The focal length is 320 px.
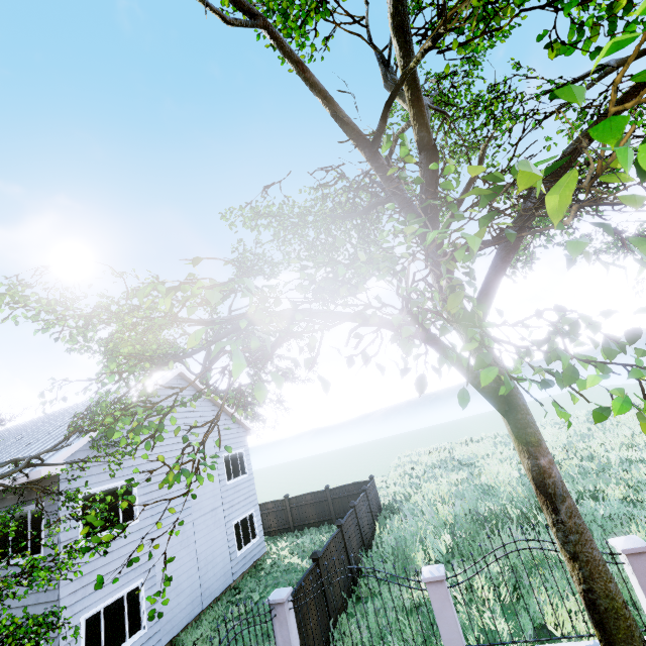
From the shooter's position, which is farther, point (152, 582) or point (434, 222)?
point (152, 582)

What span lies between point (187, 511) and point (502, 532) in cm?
1177

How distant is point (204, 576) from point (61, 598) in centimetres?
554

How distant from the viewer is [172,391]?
1402cm

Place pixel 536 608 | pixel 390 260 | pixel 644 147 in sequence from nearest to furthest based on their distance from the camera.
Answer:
1. pixel 644 147
2. pixel 390 260
3. pixel 536 608

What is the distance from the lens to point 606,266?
6.63ft

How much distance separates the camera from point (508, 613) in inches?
330

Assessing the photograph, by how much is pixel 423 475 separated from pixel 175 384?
18.9 m

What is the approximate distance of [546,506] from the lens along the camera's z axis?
5.23 m

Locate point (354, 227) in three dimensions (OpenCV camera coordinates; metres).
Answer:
(0.94, -2.82, 9.55)

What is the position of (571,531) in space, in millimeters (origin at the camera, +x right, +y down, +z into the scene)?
(3843, 3219, 4988)

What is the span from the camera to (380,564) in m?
11.8

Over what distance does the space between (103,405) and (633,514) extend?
16.4 m

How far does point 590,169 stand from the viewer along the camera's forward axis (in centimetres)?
167

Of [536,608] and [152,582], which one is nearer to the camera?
[536,608]

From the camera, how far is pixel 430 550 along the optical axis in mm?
12164

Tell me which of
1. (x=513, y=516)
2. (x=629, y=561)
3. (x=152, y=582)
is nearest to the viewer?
(x=629, y=561)

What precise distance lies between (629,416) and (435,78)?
97.8ft

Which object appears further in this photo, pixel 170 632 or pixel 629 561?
pixel 170 632

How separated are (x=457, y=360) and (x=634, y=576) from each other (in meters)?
4.35

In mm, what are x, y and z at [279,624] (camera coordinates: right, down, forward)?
(-902, 6187, 6633)

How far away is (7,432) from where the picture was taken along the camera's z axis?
15.5 meters

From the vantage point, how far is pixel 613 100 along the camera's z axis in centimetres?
105
